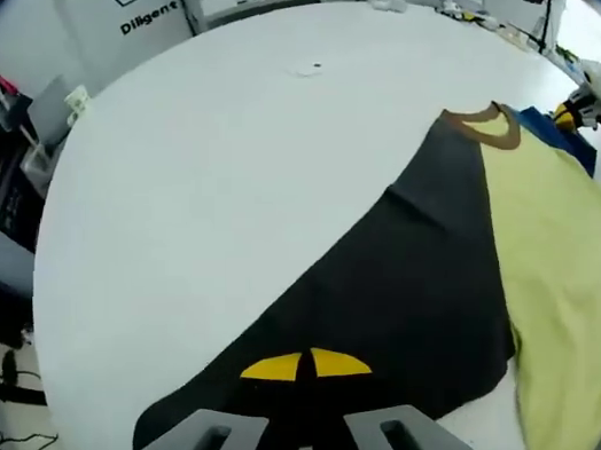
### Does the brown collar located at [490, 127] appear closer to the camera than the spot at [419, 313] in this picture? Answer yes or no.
no

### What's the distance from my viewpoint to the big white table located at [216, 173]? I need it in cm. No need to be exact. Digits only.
19

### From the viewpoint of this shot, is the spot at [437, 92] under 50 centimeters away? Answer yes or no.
yes

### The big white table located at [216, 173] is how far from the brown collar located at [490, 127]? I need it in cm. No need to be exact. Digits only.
29

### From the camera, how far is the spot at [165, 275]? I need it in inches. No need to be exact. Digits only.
6

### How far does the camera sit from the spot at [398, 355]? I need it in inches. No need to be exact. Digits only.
4

